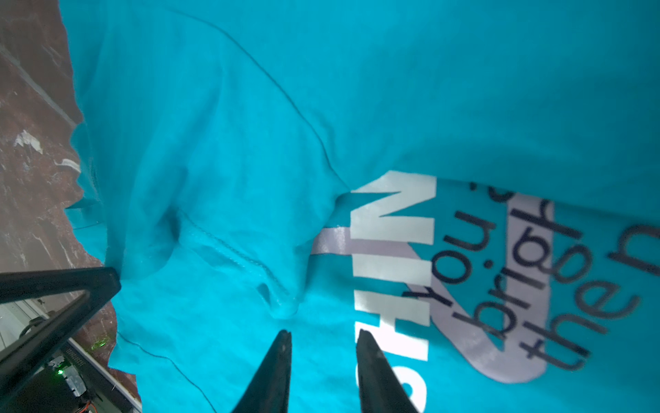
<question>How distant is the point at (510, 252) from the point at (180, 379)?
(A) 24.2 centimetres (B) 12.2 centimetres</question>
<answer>(A) 24.2 centimetres</answer>
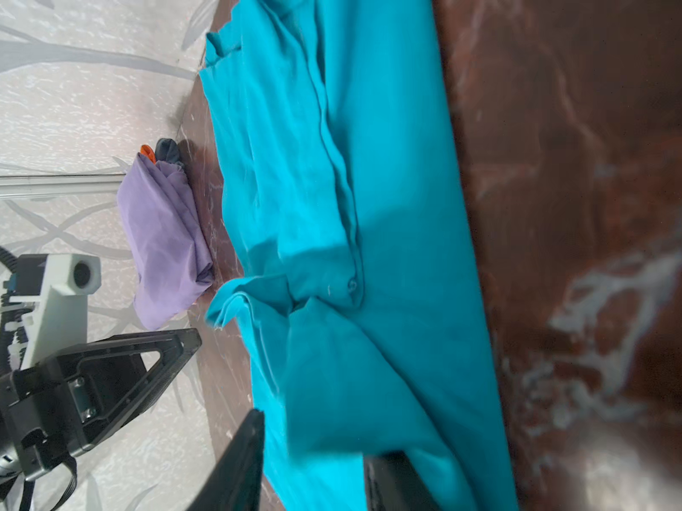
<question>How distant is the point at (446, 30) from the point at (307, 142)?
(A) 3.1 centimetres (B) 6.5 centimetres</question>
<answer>(B) 6.5 centimetres</answer>
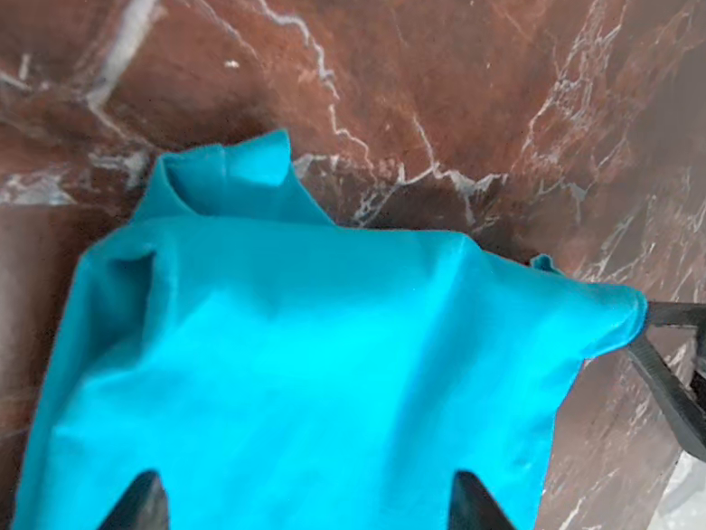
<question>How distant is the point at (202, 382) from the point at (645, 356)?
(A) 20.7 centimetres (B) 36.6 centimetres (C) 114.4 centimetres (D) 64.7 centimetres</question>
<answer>(A) 20.7 centimetres</answer>
